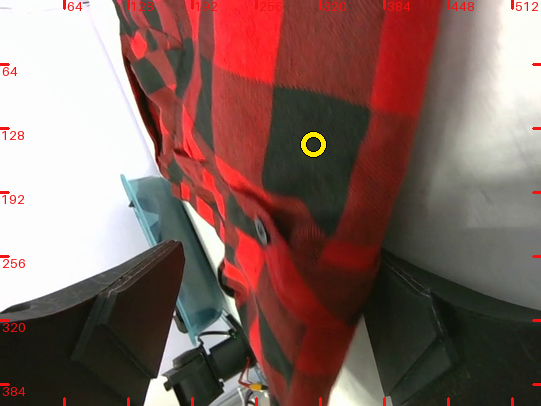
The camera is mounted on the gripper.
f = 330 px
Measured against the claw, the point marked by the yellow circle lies right.
